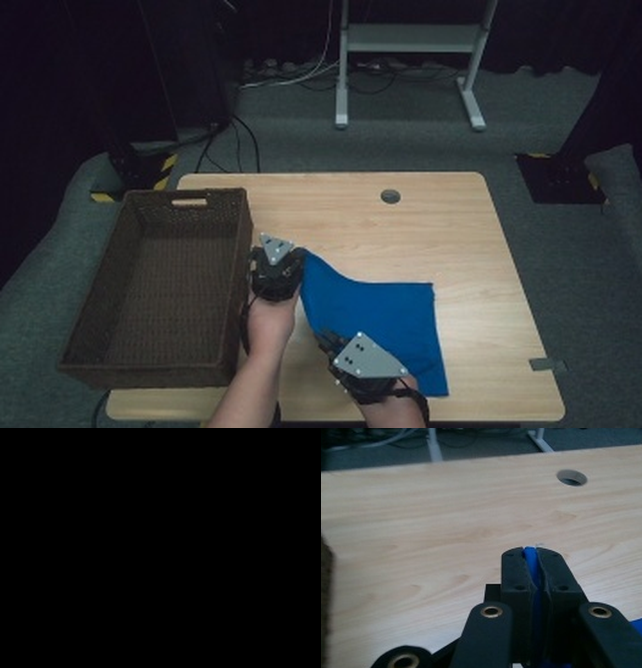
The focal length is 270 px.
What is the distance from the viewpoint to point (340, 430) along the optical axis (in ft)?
5.924

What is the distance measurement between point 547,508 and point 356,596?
0.252 meters

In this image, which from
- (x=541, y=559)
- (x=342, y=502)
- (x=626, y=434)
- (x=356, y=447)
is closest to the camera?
(x=541, y=559)

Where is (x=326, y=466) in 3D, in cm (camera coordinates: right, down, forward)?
(-85.4, -45.1, 154.9)

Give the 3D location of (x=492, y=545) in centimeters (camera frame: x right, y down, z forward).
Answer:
(1.3, -0.3, 30.8)

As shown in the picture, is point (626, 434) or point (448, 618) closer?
point (448, 618)

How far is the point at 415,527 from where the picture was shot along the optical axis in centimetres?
32.6

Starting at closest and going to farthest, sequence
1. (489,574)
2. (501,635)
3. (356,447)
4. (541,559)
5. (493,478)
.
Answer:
(501,635), (541,559), (489,574), (493,478), (356,447)

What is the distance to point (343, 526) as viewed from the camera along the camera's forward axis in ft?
1.064

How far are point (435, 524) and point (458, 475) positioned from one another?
0.117 m

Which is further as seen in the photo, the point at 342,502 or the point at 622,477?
the point at 622,477

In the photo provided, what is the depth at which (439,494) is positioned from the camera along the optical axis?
37.4 centimetres

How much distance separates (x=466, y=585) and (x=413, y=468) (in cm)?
23.4

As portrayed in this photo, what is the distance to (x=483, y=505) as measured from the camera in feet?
1.182

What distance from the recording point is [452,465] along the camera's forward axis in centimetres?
42.8

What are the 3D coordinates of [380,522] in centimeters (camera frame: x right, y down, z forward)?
(-12.1, -3.0, 33.0)

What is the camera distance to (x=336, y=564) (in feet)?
0.933

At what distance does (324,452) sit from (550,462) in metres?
1.574

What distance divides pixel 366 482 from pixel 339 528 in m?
0.097

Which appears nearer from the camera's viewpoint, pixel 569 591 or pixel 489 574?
pixel 569 591

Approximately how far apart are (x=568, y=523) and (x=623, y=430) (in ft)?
7.512

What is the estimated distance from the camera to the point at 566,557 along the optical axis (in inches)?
11.70

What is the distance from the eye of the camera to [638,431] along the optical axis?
213.1cm
